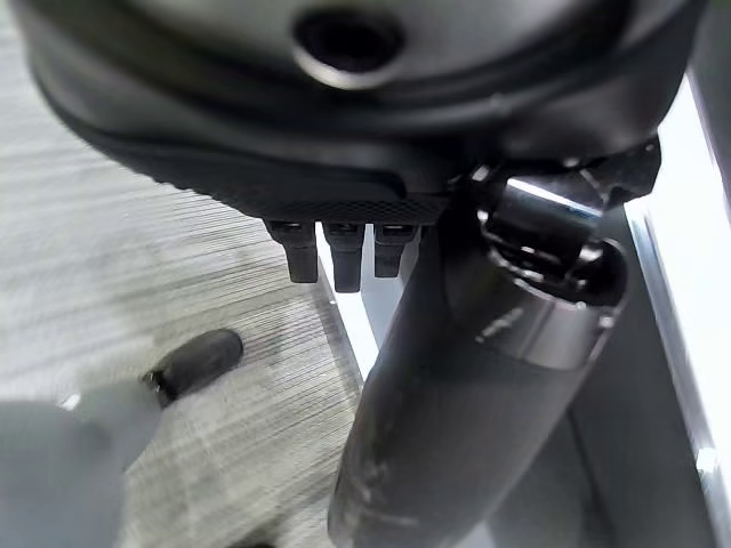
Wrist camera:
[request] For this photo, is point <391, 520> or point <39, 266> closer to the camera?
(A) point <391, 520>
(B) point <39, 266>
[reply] (A) point <391, 520>
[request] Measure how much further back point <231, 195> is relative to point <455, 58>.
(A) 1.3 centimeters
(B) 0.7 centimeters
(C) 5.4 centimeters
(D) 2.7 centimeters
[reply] (D) 2.7 centimeters
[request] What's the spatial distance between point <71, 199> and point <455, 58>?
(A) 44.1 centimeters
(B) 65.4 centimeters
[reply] (B) 65.4 centimeters
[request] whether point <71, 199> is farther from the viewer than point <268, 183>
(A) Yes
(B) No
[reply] (A) Yes
